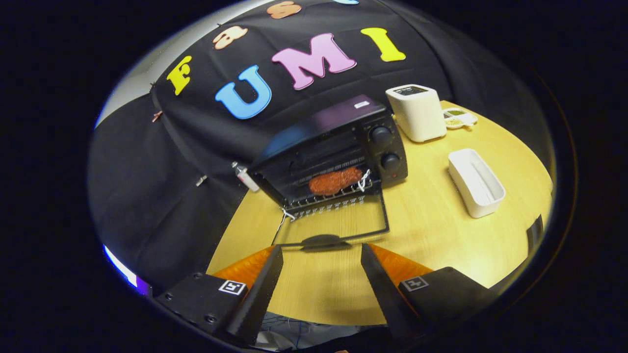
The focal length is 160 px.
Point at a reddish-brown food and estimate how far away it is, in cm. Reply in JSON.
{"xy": [335, 181], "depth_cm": 32.1}
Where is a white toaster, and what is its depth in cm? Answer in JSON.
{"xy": [417, 113], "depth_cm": 31.4}
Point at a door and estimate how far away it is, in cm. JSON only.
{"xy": [339, 220], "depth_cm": 34.1}
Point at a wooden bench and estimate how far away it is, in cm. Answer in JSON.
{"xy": [427, 230], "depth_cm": 21.2}
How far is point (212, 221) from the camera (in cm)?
83.0
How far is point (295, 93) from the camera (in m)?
0.69
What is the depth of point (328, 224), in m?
0.35
